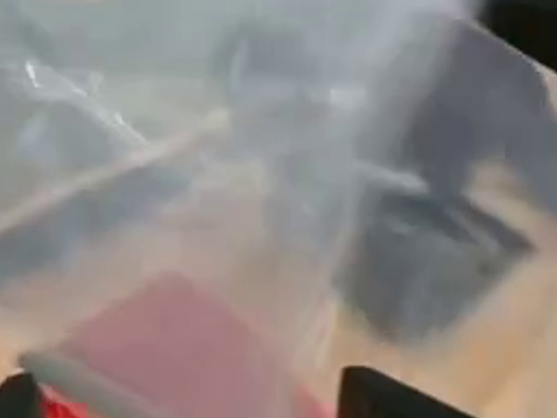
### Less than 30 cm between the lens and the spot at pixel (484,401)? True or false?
False

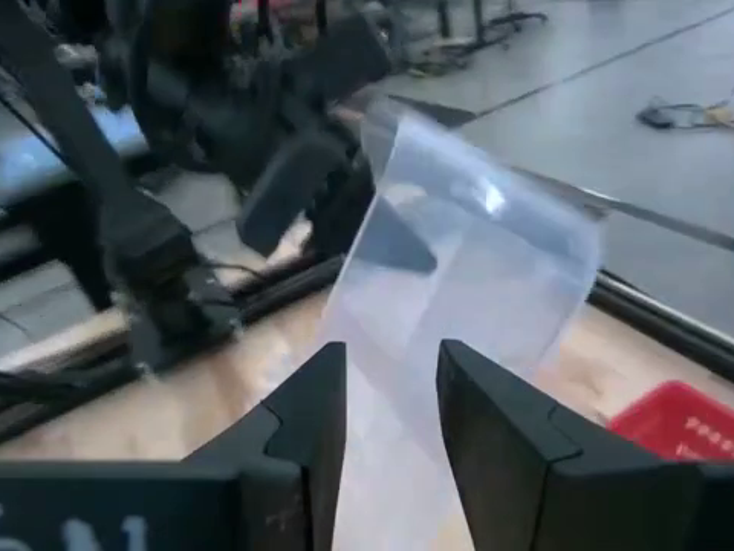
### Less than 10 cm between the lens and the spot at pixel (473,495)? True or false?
True

